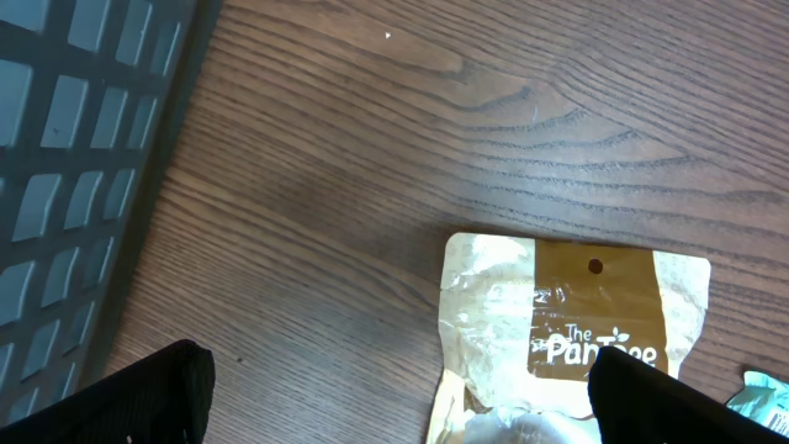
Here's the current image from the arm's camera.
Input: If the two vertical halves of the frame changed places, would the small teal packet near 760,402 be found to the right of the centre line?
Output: no
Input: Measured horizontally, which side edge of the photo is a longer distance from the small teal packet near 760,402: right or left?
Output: left
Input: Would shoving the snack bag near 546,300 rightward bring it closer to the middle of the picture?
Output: no
